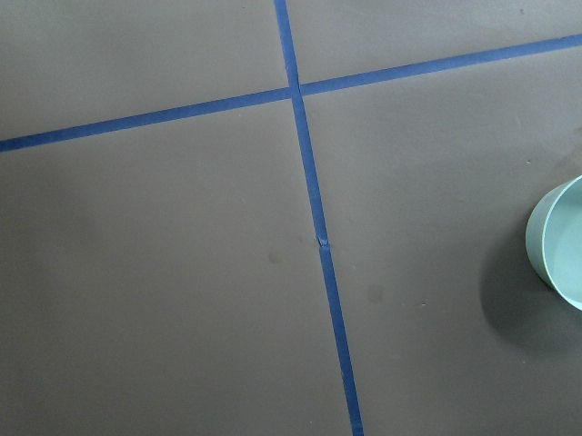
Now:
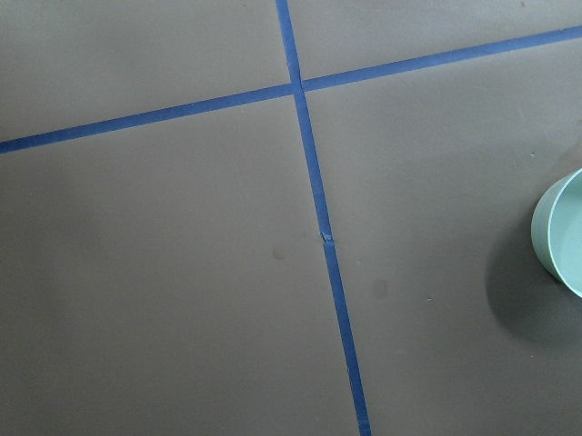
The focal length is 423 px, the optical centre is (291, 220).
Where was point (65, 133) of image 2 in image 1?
[61, 133]
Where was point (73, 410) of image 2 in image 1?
[66, 411]
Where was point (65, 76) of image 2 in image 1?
[61, 76]
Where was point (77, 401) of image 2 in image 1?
[71, 402]
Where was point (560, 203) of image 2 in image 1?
[555, 211]
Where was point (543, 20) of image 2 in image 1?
[542, 28]
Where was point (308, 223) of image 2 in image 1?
[304, 228]
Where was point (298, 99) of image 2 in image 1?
[296, 103]
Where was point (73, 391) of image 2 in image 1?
[66, 392]
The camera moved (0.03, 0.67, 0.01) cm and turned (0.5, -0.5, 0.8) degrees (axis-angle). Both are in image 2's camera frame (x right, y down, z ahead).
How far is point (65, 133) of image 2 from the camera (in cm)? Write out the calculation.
In image 1: (61, 133)
Lens distortion: small
Without the rotation = (61, 133) rotated by (-0.5, 0.5, -0.8) degrees = (65, 140)
Shift in y = 140 − 133 = 7 px, too small to triangulate
Estimated depth ≈ 36.2 cm
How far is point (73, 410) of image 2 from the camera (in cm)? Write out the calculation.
In image 1: (66, 411)
Lens distortion: small
Without the rotation = (66, 411) rotated by (-0.5, 0.5, -0.8) degrees = (73, 418)
Shift in y = 418 − 410 = 8 px, too small to triangulate
Estimated depth ≈ 36.8 cm
